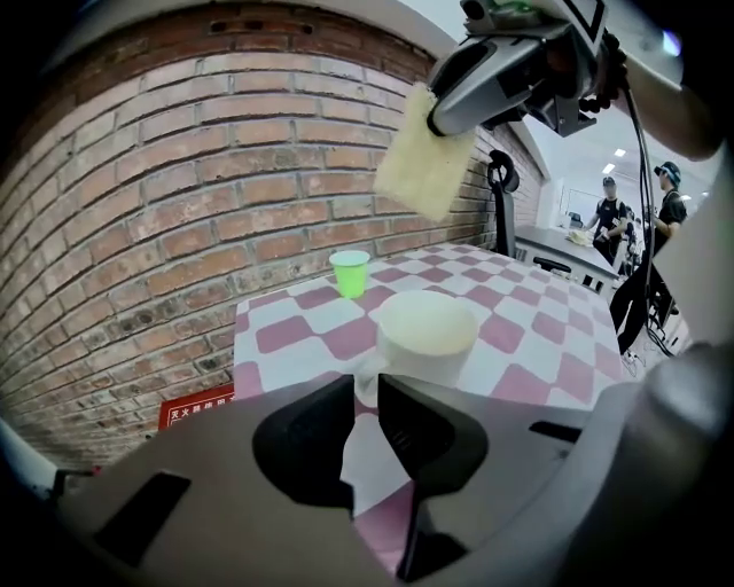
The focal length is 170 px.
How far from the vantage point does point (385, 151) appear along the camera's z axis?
385 millimetres

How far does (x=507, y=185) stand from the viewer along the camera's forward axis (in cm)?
54.3

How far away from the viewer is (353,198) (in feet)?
1.312

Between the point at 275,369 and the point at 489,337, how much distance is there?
1.005 feet

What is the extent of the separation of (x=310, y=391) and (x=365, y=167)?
18.54 inches

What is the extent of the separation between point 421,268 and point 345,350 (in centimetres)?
32.6

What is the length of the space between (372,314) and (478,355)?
0.175m

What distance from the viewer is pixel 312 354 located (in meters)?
0.221

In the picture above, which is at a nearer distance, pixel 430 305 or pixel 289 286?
pixel 430 305

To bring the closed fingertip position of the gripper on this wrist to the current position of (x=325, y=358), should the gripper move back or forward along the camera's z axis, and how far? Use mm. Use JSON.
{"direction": "forward", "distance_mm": 105}

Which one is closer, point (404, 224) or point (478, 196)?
point (404, 224)

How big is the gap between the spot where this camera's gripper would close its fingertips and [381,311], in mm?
52

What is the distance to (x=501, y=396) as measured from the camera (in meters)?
0.149

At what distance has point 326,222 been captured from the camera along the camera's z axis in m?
0.389

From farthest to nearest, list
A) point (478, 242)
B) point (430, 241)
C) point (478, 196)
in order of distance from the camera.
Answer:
point (478, 242) → point (478, 196) → point (430, 241)

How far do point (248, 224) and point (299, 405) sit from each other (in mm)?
363

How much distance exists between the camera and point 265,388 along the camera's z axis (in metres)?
0.173

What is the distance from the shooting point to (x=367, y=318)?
0.286 meters

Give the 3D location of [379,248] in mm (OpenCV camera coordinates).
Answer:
(37, -131, 504)

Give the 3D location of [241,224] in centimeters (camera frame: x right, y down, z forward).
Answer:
(-25.0, -13.7, 29.0)

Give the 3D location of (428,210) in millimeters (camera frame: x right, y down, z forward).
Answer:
(50, -66, 128)

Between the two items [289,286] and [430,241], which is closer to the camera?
[289,286]

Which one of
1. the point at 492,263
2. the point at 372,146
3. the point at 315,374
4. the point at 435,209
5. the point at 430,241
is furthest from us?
the point at 430,241

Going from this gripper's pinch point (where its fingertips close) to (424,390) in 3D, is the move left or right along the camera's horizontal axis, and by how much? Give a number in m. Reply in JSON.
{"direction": "right", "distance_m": 0.022}

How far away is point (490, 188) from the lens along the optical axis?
0.744 m

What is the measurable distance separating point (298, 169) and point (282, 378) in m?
0.385

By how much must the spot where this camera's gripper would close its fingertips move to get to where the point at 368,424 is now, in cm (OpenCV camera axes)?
(-0.6, 7.4, 3.3)
